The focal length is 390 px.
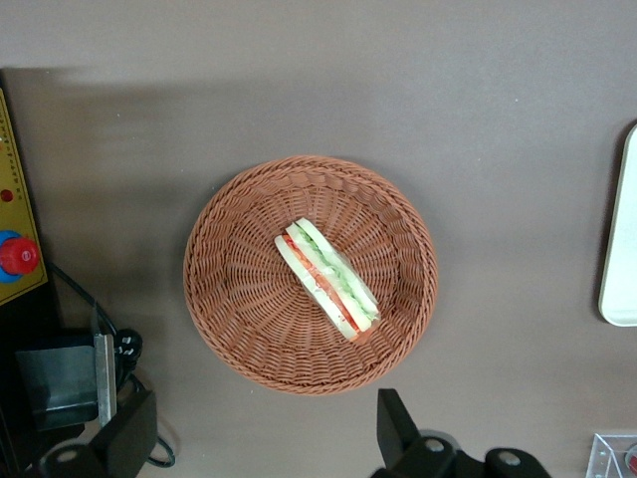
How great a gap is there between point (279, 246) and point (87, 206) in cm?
25.1

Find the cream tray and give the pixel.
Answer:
(623, 248)

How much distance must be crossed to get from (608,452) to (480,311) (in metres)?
0.305

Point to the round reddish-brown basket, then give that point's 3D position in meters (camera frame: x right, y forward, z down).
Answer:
(239, 330), at (-0.105, 0.495, 0.110)

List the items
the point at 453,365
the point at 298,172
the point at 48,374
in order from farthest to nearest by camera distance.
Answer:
the point at 453,365
the point at 48,374
the point at 298,172

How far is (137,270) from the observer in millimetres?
501

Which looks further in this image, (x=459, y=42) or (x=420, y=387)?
(x=420, y=387)

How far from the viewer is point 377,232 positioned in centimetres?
46.8

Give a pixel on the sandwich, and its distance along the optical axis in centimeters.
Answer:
[326,278], 40.6 centimeters

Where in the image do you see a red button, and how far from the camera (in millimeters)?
(16,255), 417 millimeters

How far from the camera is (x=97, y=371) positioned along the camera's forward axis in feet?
1.478

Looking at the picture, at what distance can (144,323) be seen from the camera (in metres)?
0.520

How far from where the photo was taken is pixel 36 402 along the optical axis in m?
0.466

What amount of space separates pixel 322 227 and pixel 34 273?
354 mm

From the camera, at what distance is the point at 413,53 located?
0.429 m

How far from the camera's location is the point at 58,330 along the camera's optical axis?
1.669 feet

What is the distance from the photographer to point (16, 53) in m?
0.435

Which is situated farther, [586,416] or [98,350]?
[586,416]

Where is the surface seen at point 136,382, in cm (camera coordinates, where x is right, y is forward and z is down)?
(-25.7, 53.6, 19.4)

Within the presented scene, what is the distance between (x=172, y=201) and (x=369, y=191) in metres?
0.243

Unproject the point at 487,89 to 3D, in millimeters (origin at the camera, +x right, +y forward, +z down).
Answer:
(189, 437, -176)
